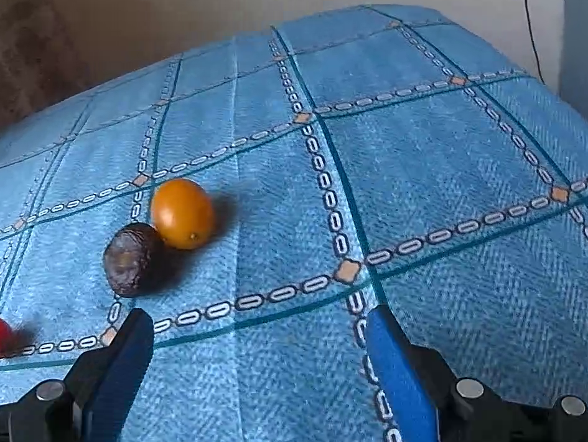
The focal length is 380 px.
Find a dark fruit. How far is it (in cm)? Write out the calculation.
Pixel: (131, 260)
Opposite edges: (134, 222), (134, 297)
Size in pixels = 297 − 222 = 75 px
Real size ≈ 4.0 cm
Depth = focal length × real size / size in pixels = 380 × 4.0 / 75 = 20.3 cm
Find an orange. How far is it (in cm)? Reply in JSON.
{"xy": [181, 214], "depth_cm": 19.9}
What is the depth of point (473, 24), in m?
1.00
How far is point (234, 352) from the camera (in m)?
0.16
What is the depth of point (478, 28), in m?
1.01
